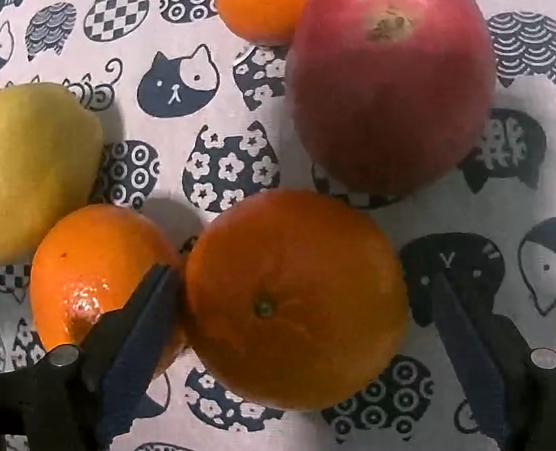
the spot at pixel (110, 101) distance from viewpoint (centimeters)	18
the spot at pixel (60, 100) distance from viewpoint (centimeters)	14
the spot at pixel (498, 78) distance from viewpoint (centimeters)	14
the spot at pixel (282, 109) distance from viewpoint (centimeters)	16
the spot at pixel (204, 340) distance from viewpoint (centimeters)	11
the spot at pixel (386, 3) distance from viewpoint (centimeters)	10
